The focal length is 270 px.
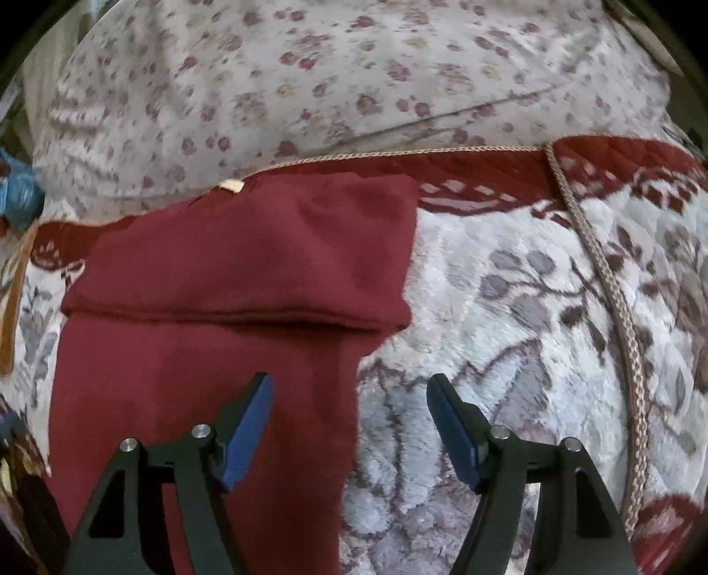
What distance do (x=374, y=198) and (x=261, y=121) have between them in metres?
0.221

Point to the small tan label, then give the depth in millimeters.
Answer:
(230, 186), 285 millimeters

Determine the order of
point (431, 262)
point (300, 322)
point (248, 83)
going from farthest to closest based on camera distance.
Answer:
point (248, 83), point (431, 262), point (300, 322)

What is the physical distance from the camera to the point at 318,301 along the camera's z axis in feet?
0.460

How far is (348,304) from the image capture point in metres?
0.137

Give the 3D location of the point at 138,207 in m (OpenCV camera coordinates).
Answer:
(-0.390, -0.178, 0.366)

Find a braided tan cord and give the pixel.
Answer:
(620,309)

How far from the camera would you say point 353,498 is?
10.8 cm

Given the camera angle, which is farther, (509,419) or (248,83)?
(248,83)

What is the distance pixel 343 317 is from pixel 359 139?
0.860 ft

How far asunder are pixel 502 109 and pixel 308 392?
37.4cm

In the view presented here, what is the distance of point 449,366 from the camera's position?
5.44 inches

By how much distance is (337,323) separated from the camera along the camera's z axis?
0.136 m

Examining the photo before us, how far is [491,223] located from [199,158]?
387mm

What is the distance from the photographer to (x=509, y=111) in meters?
0.235

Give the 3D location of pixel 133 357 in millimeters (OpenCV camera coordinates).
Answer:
(-173, 43, 164)

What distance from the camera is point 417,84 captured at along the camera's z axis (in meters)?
0.239

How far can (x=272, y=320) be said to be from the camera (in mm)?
150

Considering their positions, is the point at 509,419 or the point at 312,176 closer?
the point at 509,419
